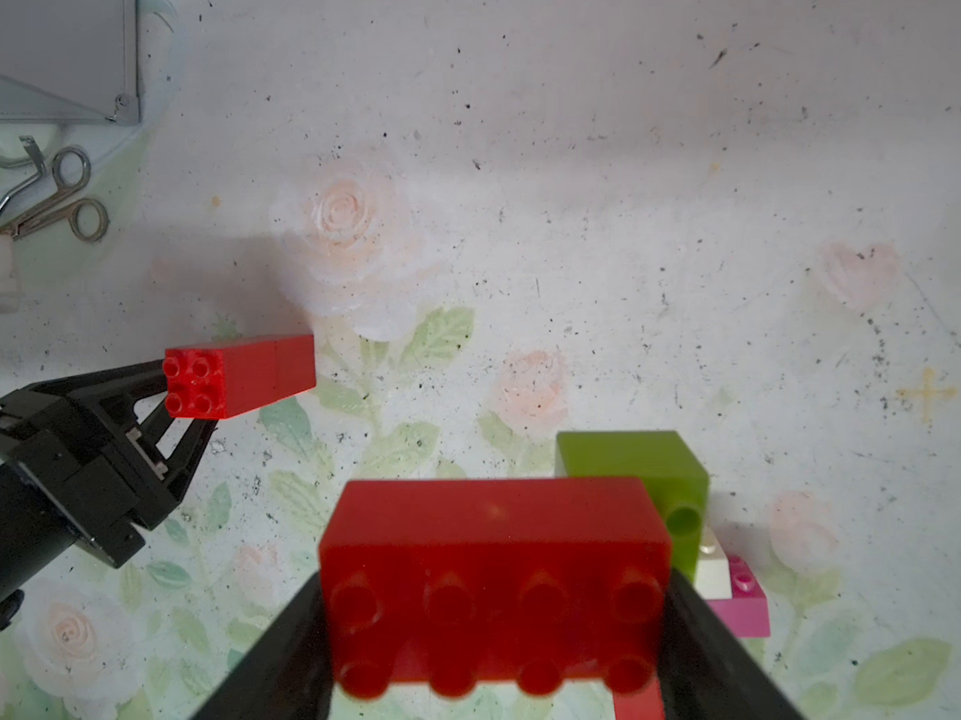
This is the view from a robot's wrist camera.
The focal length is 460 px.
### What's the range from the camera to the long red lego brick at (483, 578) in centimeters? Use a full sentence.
The picture puts the long red lego brick at (483, 578) at a depth of 8 cm.

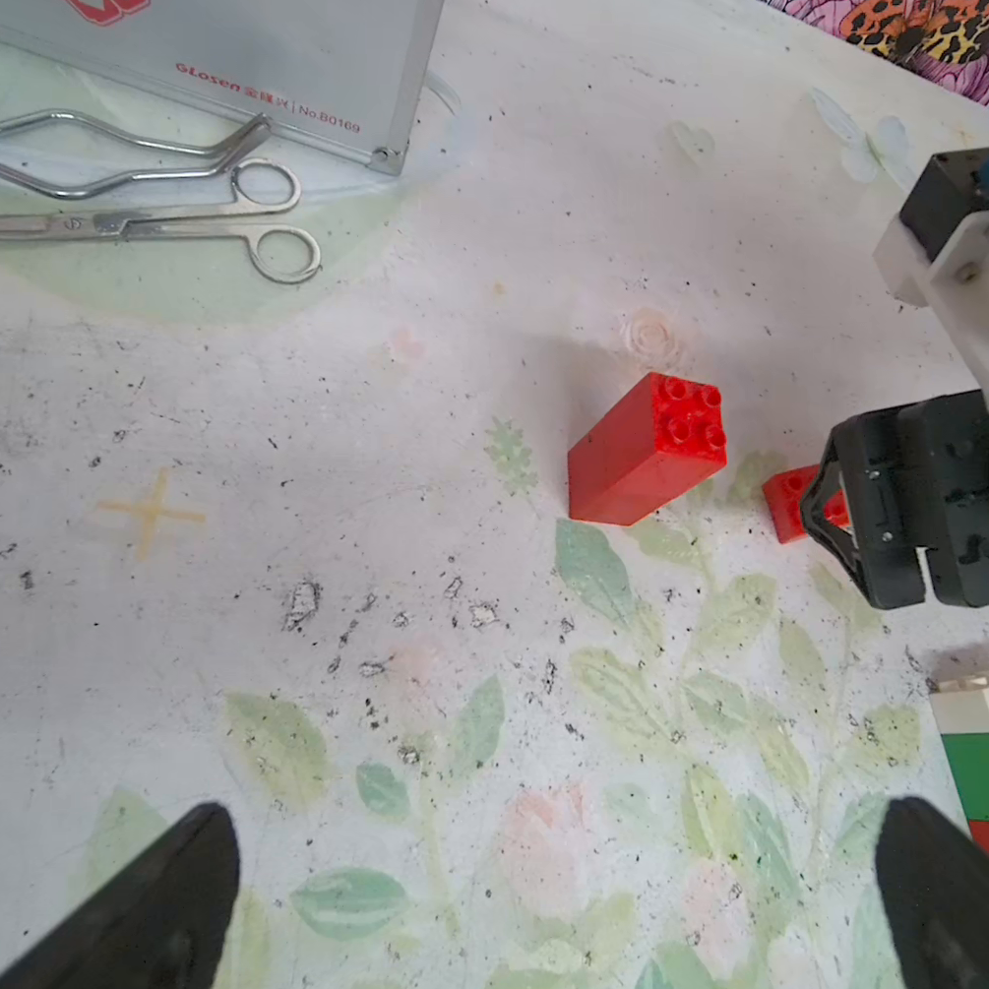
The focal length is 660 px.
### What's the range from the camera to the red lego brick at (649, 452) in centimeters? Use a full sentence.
The picture puts the red lego brick at (649, 452) at a depth of 24 cm.

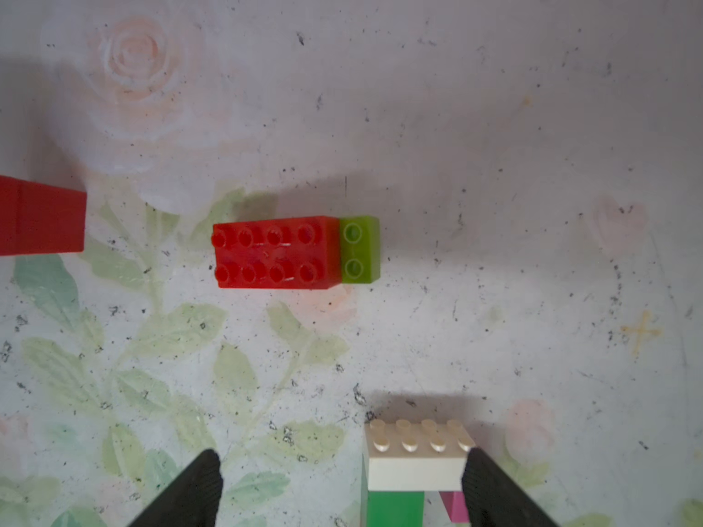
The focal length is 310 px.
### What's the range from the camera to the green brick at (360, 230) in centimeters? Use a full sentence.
The picture puts the green brick at (360, 230) at a depth of 15 cm.

